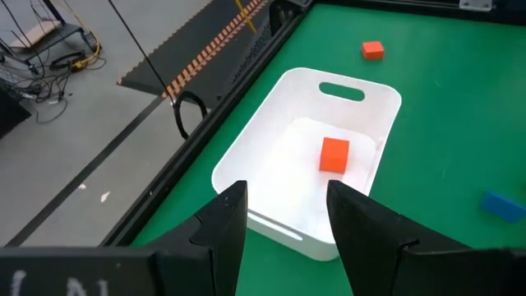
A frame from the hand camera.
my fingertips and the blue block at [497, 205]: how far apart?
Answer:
Around 0.275 m, I'd say.
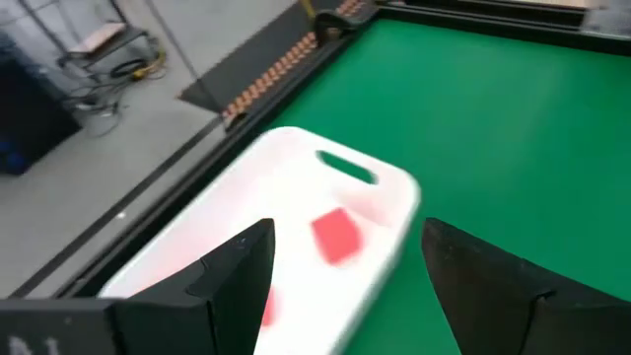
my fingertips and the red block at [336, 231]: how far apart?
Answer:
Around 0.154 m, I'd say.
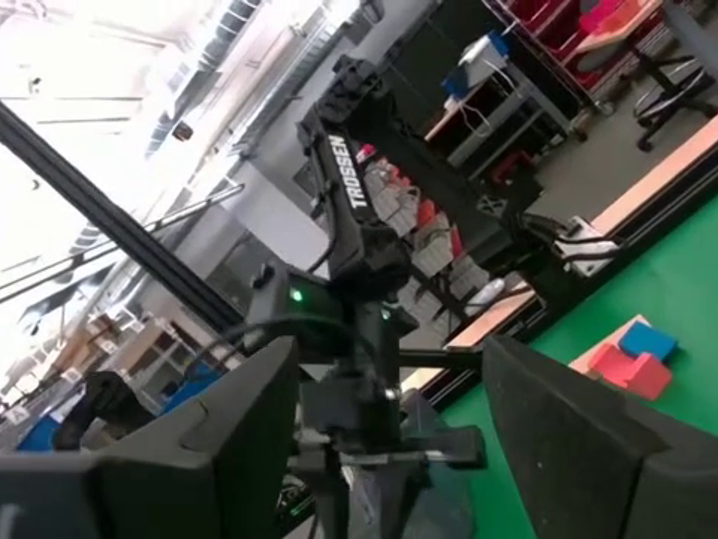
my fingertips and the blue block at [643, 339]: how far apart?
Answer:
Around 0.418 m, I'd say.
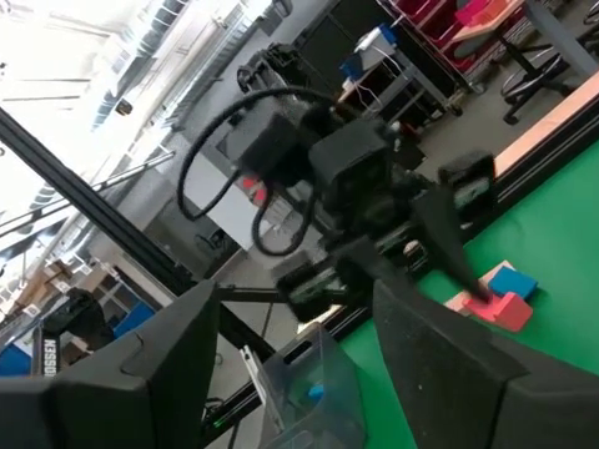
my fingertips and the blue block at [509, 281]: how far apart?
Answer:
Around 0.420 m, I'd say.
